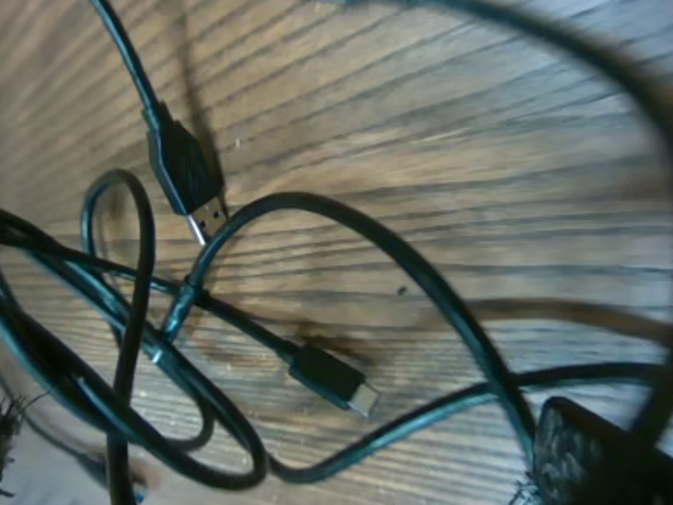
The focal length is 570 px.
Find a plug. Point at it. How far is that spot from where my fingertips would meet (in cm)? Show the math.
Where the fingertips would meet: pixel (277, 423), depth ≈ 9.5 cm
Plug: pixel (324, 373), depth ≈ 17.5 cm
Forward = object depth − fingertip depth = 17.5 − 9.5 = 8.0 cm
Right of the fingertips ≈ 1.4 cm
Down from the fingertips ≈ 1.4 cm
Straight-line distance = √(forward² + right² + down²) = √(8.0² + 1.4² + 1.4²) = 8.2 cm
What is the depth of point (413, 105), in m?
0.14
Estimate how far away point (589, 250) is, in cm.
12.9
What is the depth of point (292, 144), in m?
0.17
